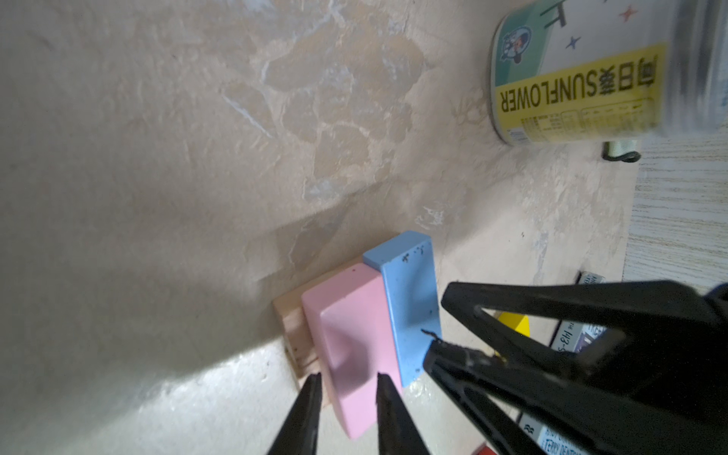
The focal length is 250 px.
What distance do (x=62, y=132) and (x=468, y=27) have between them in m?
0.18

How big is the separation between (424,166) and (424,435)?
18.0 centimetres

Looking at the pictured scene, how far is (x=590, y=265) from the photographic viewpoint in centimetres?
33.5

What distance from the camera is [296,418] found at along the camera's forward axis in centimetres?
6.9

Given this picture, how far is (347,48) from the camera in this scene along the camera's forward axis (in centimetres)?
10.8

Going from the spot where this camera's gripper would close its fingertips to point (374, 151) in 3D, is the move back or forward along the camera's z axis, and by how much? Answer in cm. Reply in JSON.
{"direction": "forward", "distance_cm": 2.9}

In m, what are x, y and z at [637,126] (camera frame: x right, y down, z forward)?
(0.140, -0.042, 0.124)

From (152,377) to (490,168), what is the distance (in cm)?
20.8

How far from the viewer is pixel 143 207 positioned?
0.08 metres

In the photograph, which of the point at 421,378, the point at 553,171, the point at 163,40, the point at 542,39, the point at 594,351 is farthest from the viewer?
the point at 553,171

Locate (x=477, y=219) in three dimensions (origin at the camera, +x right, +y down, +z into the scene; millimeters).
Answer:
(90, 0, 179)

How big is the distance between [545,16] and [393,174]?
114mm

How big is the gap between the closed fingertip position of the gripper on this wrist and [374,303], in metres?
0.02

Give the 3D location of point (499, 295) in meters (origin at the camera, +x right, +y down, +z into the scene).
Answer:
(0.062, 0.029, 0.106)

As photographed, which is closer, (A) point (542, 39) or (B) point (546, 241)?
(A) point (542, 39)

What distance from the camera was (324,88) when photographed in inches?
4.16

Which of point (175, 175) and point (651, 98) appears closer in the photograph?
point (175, 175)

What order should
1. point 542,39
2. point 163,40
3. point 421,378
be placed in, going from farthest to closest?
point 421,378, point 542,39, point 163,40

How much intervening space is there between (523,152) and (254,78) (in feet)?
0.66

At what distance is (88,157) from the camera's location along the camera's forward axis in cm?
7.2

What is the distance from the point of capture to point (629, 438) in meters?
0.06

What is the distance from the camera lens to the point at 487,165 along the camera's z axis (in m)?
0.17

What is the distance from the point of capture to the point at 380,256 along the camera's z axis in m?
0.10

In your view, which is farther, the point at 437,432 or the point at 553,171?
the point at 553,171

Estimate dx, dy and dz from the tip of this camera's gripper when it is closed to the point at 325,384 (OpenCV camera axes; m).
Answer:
(-0.009, 0.012, 0.011)

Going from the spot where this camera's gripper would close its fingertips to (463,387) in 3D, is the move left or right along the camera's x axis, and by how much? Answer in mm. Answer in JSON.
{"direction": "right", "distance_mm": 42}

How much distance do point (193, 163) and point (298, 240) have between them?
47mm
